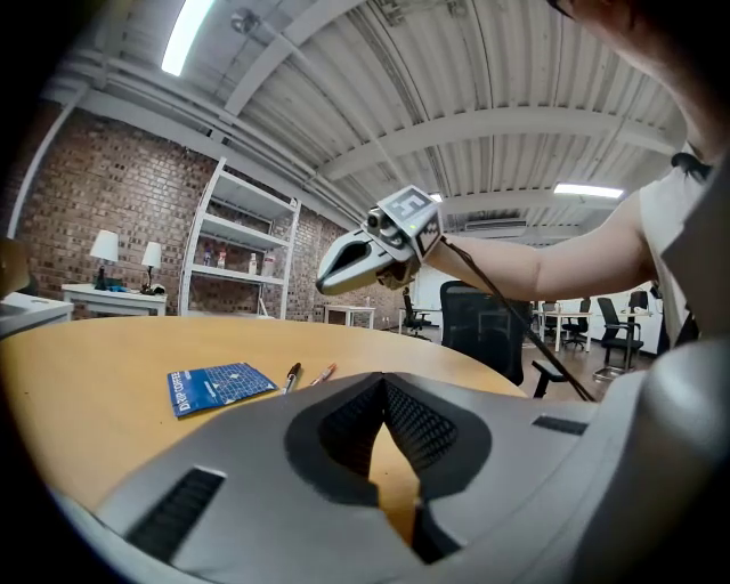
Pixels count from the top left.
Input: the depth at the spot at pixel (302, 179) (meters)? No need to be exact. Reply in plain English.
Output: The spot at pixel (302, 179) is at a depth of 2.09 m.
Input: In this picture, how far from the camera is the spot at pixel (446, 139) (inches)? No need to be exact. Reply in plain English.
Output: Looking through the camera, the spot at pixel (446, 139) is about 56 in away.
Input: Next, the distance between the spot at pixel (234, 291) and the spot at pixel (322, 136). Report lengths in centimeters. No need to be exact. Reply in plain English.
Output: From the spot at pixel (234, 291) to the spot at pixel (322, 136) it is 216 cm.
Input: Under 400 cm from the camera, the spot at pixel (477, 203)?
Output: yes
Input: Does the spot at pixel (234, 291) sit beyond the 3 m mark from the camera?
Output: no
